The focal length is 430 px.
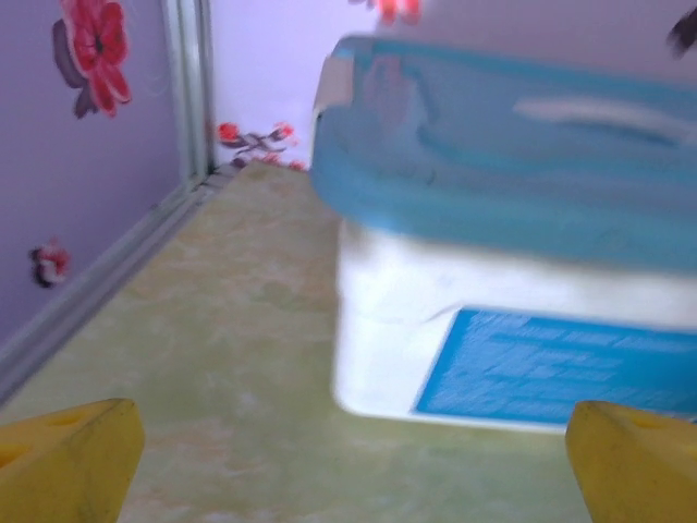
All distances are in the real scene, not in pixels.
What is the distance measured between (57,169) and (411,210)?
1.080 ft

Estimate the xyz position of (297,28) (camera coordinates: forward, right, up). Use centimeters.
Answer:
(43.8, -5.2, 23.9)

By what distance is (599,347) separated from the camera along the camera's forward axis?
215 millimetres

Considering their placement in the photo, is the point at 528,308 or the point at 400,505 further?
the point at 400,505

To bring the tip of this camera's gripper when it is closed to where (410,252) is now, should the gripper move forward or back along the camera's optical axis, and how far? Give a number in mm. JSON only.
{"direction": "forward", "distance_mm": 75}

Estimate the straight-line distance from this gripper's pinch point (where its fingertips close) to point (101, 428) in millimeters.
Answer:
50

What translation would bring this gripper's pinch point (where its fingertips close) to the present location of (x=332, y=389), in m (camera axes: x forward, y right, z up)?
(0.195, -0.012, -0.057)

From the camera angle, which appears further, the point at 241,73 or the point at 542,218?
the point at 241,73

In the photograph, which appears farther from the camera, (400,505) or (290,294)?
(290,294)

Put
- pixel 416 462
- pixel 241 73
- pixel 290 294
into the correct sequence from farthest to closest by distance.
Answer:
pixel 241 73
pixel 290 294
pixel 416 462

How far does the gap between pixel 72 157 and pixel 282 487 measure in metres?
0.314

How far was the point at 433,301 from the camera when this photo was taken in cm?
19.4

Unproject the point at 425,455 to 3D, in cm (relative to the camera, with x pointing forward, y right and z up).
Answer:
(26.3, 4.7, -12.0)

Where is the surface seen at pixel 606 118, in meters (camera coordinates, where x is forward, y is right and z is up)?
(0.241, 0.147, 0.081)

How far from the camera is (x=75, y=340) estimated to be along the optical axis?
0.963 ft

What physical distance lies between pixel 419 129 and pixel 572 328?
0.120m

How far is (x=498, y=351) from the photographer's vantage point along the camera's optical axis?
0.219 meters

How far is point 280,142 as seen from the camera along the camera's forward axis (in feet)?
1.697

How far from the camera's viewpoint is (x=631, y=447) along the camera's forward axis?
0.074 m

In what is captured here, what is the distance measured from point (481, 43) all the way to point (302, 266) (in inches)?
10.86

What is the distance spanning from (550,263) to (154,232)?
379 millimetres

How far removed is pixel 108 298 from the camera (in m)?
0.341

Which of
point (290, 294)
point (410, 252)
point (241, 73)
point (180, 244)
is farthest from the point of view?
point (241, 73)

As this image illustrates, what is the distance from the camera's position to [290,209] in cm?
45.5

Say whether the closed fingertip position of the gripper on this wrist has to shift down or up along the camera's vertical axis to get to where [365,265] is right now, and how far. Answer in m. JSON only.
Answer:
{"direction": "up", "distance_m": 0.028}

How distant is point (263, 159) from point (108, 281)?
9.62 inches

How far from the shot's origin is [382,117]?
0.193 metres
